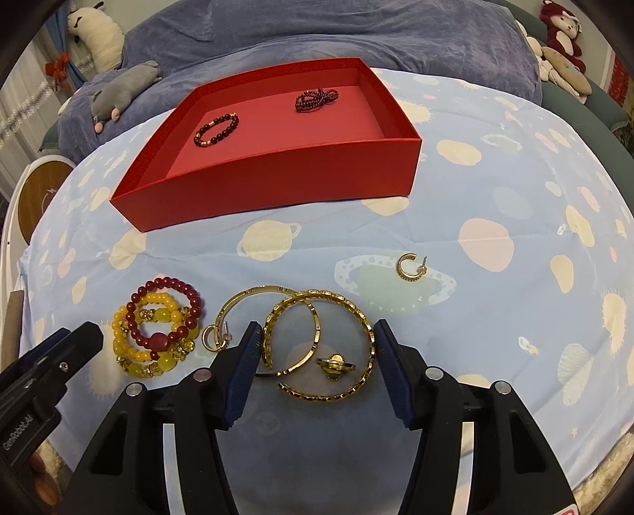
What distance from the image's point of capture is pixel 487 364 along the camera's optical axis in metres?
0.11

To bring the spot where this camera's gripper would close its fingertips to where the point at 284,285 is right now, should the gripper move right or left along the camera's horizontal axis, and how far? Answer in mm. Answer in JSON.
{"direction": "left", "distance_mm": 21}

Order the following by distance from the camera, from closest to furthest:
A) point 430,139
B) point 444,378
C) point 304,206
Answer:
1. point 444,378
2. point 304,206
3. point 430,139

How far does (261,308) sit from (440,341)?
0.10 metres

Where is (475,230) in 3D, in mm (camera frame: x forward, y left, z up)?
(148, -112, 26)

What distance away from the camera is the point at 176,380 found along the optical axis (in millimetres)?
122

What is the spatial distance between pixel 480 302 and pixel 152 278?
0.756ft

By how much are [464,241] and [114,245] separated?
12.18 inches

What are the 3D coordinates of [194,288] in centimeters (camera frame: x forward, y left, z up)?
(15.1, 8.3, -1.5)

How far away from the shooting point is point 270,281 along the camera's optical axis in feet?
0.48

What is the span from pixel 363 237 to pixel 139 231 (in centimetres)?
19.8

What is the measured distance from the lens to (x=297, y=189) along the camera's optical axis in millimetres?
159

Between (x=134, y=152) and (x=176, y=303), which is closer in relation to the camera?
(x=176, y=303)

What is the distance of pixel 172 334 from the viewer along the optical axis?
0.404ft

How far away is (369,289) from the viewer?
0.14 metres

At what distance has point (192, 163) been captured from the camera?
22.4 cm

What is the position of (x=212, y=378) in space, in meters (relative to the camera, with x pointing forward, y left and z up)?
(0.073, 0.036, -0.038)

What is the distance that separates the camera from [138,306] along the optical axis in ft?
0.48

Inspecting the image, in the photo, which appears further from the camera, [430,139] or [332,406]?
[430,139]

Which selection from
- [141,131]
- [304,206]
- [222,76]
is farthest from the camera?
[222,76]

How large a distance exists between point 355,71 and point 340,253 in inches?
11.10

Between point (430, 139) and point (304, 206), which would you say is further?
point (430, 139)

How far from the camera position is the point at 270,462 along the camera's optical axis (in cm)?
9.7

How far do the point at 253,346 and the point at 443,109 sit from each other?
0.33 metres

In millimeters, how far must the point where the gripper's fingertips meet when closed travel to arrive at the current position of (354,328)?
18

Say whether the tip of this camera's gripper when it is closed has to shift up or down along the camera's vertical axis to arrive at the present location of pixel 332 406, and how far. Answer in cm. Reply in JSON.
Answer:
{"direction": "down", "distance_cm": 3.4}

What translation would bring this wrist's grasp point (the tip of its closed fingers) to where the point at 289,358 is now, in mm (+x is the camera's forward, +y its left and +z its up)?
(-4, 17, -12)
